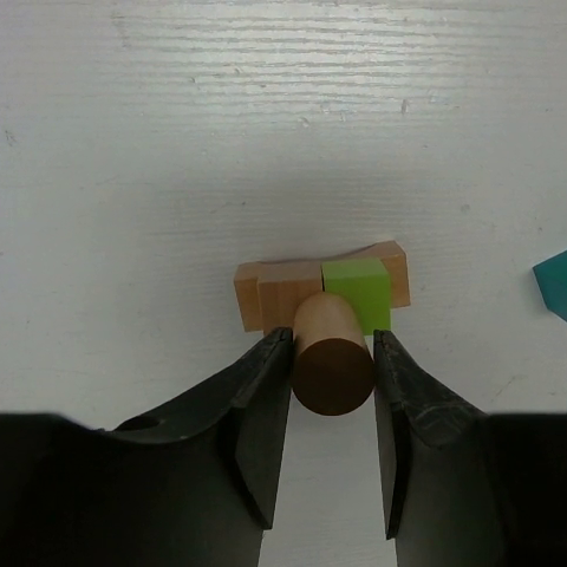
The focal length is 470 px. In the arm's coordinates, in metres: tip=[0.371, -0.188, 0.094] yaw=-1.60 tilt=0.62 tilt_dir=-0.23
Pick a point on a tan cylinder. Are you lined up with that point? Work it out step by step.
Tan cylinder: at (332, 369)
Spot straight below the gripper: (332, 340)
Error right in the picture ≈ -0.002 m
Error up in the picture ≈ -0.001 m
Picture right, in the arm's axes = (cos(yaw), sin(yaw)) = (cos(-1.60), sin(-1.60)) = (-0.029, -1.000)
Picture up, in the arm's axes = (-sin(yaw), cos(yaw)) = (1.000, -0.029)
Move = error right × picture right + error up × picture up = -0.002 × (-0.029, -1.000) + (-0.001) × (1.000, -0.029) = (-0.001, 0.002) m
Goal = tip + move = (0.371, -0.188) + (-0.001, 0.002) = (0.370, -0.186) m
Distance to move = √((-0.001)² + 0.002²) = 0.002 m
Lined up (within 0.02 m)? 0.002 < 0.02, so yes
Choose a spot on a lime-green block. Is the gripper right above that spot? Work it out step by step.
Lime-green block: at (359, 280)
Spot straight below the gripper: (332, 340)
Error right in the picture ≈ 0.014 m
Error up in the picture ≈ 0.011 m
Picture right, in the arm's axes = (cos(yaw), sin(yaw)) = (cos(-1.60), sin(-1.60)) = (-0.029, -1.000)
Picture up, in the arm's axes = (-sin(yaw), cos(yaw)) = (1.000, -0.029)
Move = error right × picture right + error up × picture up = 0.014 × (-0.029, -1.000) + 0.011 × (1.000, -0.029) = (0.011, -0.014) m
Goal = tip + move = (0.371, -0.188) + (0.011, -0.014) = (0.382, -0.202) m
Distance to move = √(0.011² + (-0.014)²) = 0.018 m
Lined up (within 0.02 m)? 0.018 < 0.02, so yes
